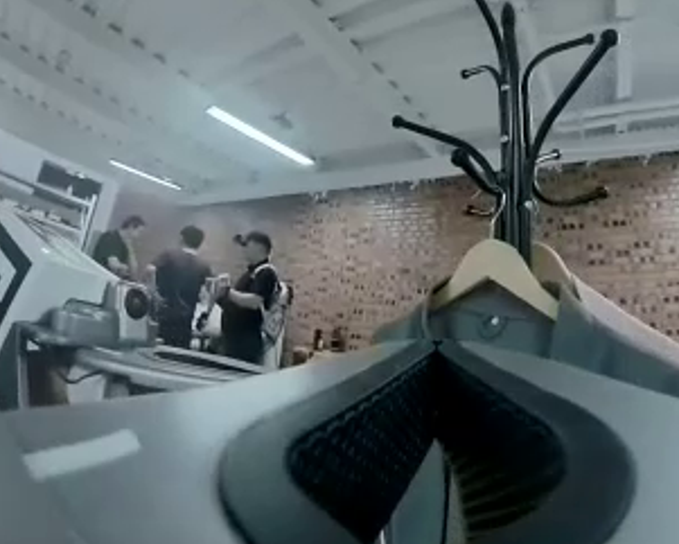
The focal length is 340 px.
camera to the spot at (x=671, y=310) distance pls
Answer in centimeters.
Around 172.1 centimeters
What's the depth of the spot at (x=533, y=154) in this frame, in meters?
Around 0.385 meters
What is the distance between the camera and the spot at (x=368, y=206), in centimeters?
Around 364.0 centimeters
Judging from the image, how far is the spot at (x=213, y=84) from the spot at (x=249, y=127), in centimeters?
Around 62.7 centimeters
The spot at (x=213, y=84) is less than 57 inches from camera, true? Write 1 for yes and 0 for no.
0
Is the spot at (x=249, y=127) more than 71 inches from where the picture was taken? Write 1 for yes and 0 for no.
1
